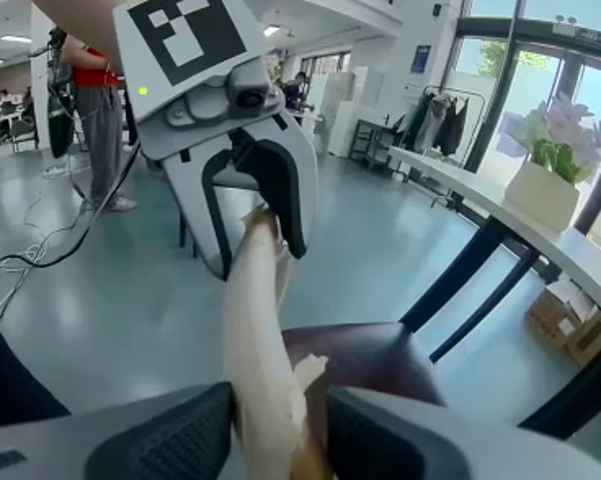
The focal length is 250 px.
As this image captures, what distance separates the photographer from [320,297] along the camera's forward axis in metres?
1.242

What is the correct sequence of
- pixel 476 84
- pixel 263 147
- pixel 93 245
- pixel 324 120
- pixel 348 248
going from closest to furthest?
pixel 263 147 → pixel 93 245 → pixel 348 248 → pixel 476 84 → pixel 324 120

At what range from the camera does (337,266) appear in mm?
1514

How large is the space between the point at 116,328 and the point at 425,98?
4.258m

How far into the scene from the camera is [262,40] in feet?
0.405

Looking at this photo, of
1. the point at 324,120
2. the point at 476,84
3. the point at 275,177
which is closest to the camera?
the point at 275,177

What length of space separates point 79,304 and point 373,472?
123.5cm

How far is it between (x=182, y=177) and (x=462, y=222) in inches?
146.65

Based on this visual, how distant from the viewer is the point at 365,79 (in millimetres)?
4034

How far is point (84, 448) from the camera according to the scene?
0.032 m

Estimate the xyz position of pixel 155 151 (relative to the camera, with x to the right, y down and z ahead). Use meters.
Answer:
(-0.088, -0.057, 0.135)

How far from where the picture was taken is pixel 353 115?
14.146 ft

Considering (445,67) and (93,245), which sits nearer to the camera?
(93,245)

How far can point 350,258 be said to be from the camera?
1630mm

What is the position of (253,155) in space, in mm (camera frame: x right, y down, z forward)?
(-35, -66, 185)

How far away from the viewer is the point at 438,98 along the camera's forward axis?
3010 mm

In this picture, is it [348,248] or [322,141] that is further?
[322,141]

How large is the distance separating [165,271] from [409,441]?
1263 mm

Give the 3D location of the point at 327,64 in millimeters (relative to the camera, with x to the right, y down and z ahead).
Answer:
(650, -3992, 5035)

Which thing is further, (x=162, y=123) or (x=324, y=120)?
(x=324, y=120)

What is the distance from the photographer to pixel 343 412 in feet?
0.240

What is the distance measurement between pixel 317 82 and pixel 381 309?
550.9 centimetres

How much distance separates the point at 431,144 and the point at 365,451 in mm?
3902
